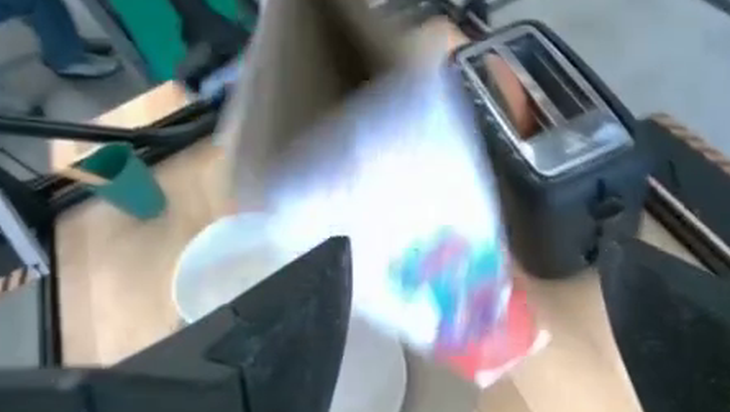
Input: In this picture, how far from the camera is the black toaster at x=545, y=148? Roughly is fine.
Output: About 476 mm.
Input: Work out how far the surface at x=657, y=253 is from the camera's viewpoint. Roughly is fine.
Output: The surface at x=657, y=253 sits about 90 mm away.
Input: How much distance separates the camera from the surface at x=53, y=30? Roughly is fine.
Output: The surface at x=53, y=30 sits about 2364 mm away.
